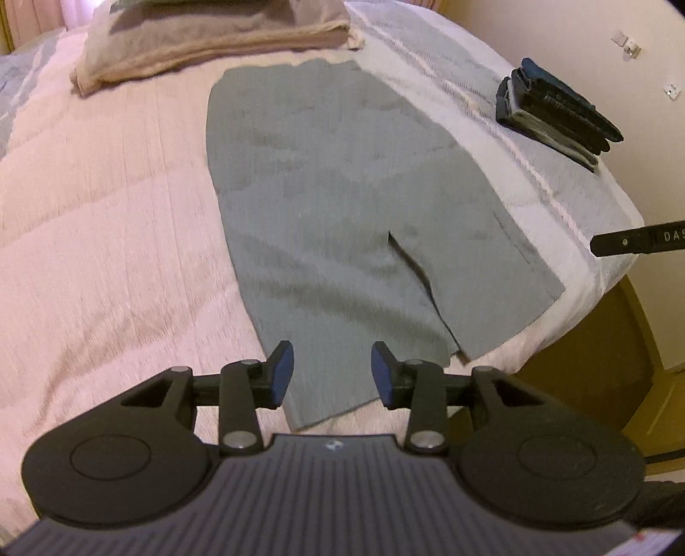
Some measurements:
which one closer to camera, pixel (274, 152) or pixel (502, 88)?
=> Pixel (274, 152)
Checking: how far is pixel (346, 175) from my camera right now? I need it in cm. Write numbers in words.
=> Forty-six centimetres
From pixel (573, 263), how far is pixel (318, 270)? I need it in cm. Write numbers in words.
=> Forty-nine centimetres
From the camera's point of view, which is nearer: pixel (318, 270) or pixel (573, 263)?
=> Pixel (318, 270)
What's the range from the camera to pixel (209, 161)? I need it in cm. Write numbers in words.
=> Forty-four centimetres
